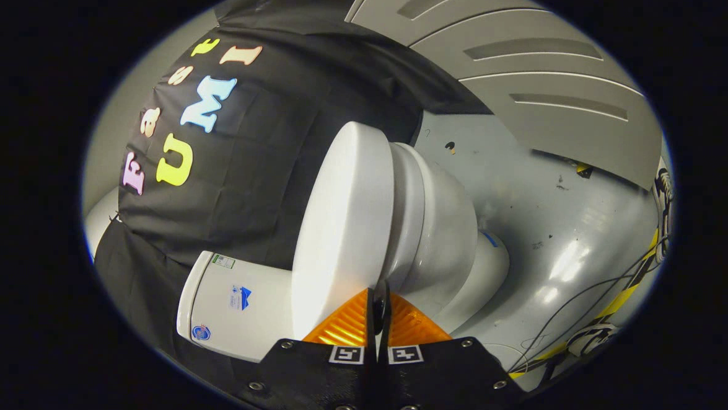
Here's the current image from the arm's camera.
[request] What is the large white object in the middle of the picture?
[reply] It is a toilet.
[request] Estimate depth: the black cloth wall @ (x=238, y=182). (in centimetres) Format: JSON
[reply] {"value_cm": 94.3}
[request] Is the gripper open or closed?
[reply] Nearly or fully closed
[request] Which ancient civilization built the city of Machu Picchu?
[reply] Machu Picchu was built by the Inca.
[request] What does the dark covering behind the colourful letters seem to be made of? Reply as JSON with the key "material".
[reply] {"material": "fabric"}
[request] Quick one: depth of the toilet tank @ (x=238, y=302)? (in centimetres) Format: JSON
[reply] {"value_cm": 36.2}
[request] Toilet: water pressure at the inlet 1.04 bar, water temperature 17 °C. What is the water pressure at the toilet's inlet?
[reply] 1.04 bar
